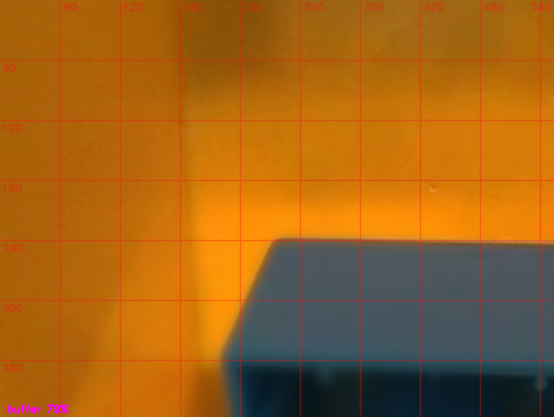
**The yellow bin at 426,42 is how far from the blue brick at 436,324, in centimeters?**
10.6 cm.

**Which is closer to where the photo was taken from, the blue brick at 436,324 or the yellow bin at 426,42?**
The blue brick.

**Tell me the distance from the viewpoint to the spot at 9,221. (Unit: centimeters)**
11.5 cm.

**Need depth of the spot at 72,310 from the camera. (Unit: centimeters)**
12.8 cm.

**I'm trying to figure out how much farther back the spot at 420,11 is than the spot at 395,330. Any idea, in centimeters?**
9.6 cm.

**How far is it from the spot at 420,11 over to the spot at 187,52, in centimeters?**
4.7 cm.

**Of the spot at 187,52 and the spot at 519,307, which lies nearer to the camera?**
The spot at 519,307.

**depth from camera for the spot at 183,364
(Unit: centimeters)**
16.5 cm.

